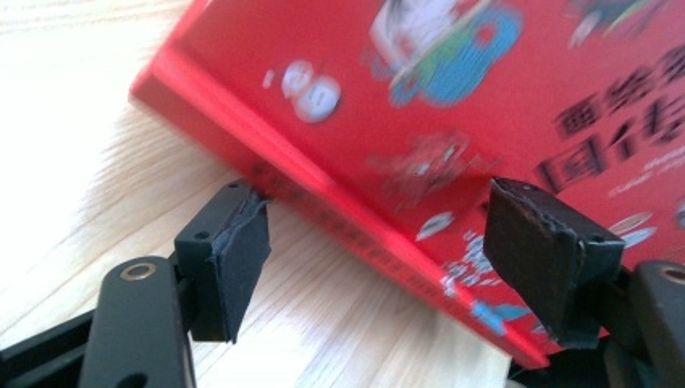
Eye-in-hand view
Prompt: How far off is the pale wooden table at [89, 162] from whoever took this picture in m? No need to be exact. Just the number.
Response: 0.12

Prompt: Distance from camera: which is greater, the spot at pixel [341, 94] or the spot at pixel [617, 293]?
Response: spot at pixel [341, 94]

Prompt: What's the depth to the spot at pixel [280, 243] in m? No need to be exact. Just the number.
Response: 0.17

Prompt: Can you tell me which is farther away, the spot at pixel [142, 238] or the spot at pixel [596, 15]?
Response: spot at pixel [142, 238]

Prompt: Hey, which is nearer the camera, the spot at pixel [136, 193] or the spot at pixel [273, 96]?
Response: spot at pixel [273, 96]

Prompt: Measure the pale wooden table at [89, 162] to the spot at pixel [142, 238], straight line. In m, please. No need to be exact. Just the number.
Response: 0.03

